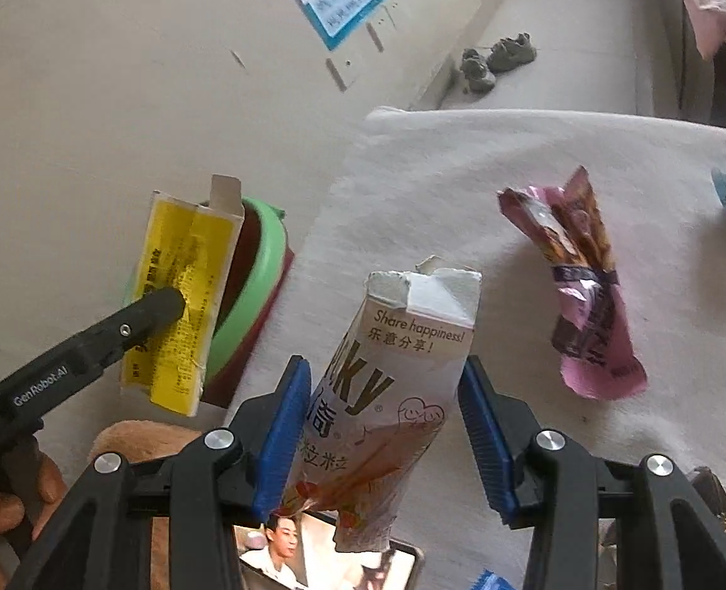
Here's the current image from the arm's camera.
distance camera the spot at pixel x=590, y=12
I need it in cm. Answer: 99.4
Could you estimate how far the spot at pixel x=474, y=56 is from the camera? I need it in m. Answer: 0.995
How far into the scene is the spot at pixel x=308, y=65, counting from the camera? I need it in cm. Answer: 66.7
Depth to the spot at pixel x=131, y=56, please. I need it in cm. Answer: 40.6
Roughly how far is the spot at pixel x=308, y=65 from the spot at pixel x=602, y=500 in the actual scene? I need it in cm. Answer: 79.9
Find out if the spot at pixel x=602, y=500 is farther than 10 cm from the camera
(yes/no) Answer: no
